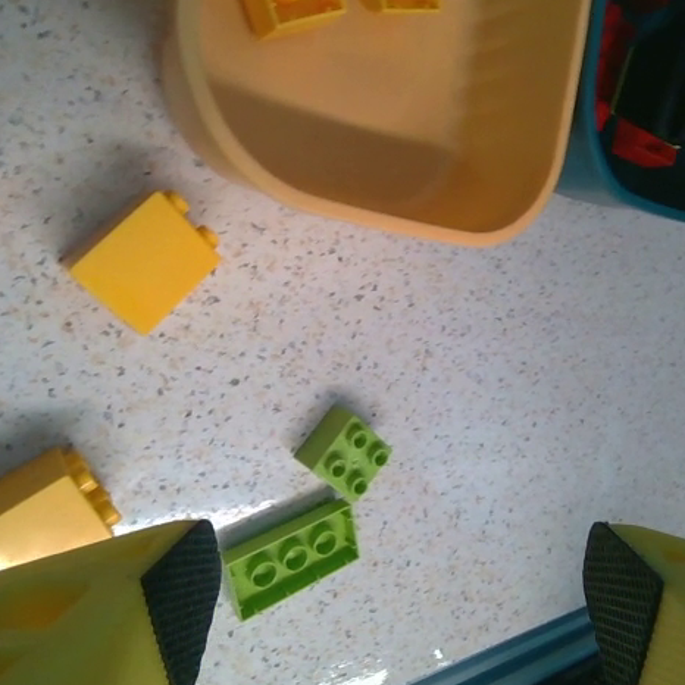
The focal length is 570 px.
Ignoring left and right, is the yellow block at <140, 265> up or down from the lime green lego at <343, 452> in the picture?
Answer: up
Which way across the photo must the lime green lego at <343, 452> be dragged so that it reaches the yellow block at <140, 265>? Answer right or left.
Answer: left
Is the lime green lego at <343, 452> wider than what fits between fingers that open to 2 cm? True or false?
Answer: true
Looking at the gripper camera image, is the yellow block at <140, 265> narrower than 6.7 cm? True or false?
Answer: true
